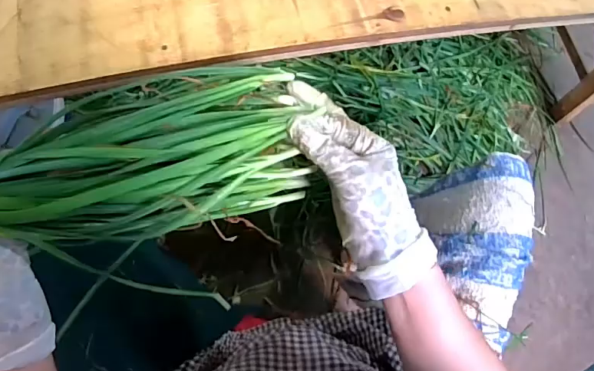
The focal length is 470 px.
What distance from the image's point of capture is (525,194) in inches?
22.19

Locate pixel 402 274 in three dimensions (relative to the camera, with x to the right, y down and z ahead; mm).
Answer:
(77, 64, 327)

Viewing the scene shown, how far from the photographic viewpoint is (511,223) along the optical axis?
0.544 m

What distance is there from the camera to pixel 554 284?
42.64 inches

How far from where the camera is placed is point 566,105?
1.107 metres

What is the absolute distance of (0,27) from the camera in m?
0.425

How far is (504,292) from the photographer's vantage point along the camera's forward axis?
0.522 m

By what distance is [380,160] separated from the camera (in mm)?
340

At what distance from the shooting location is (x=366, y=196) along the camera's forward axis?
12.74 inches

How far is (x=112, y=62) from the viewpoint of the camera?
0.425 m

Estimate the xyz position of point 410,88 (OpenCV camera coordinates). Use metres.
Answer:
(0.268, -0.214, 1.056)

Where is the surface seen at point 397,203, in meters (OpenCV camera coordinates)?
(0.071, 0.014, 0.330)
